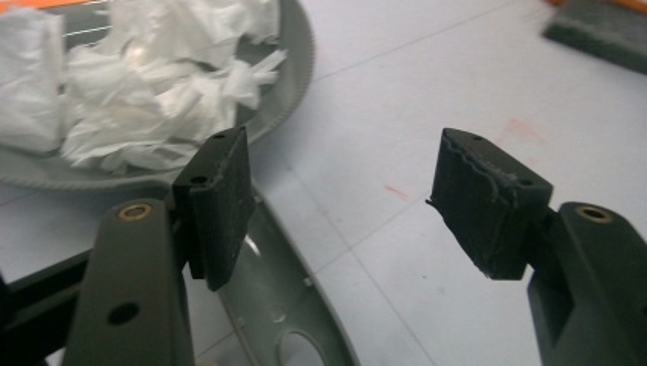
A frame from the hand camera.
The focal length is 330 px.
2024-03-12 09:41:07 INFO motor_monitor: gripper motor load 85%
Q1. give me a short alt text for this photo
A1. open black gripper jaws near a grey pan of crumpled white scraps.

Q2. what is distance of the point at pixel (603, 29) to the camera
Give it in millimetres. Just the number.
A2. 274

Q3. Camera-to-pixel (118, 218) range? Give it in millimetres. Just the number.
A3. 69

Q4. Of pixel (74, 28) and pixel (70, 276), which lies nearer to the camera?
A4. pixel (70, 276)

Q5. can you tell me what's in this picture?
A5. a black two-jaw gripper is open over a pale surface with thin lines on it, next to a grey pan-like object holding crumpled white tissue-like pieces.

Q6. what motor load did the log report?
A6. the log reported a gripper motor load of 85%.

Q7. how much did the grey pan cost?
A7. can't tell from the photo

